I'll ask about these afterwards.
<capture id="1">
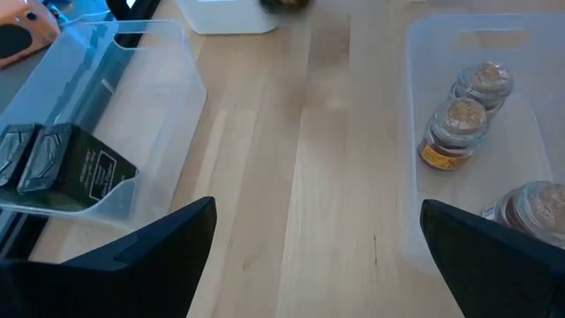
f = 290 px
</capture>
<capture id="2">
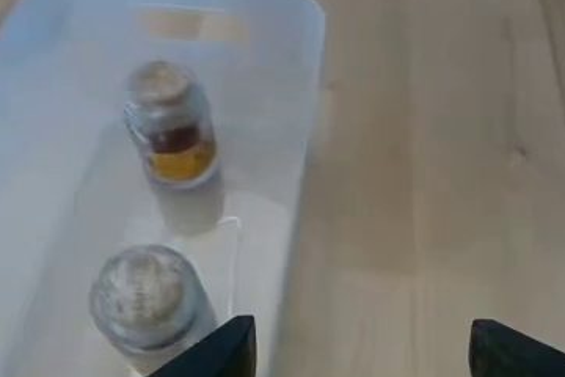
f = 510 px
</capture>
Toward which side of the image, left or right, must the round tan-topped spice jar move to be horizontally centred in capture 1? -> left
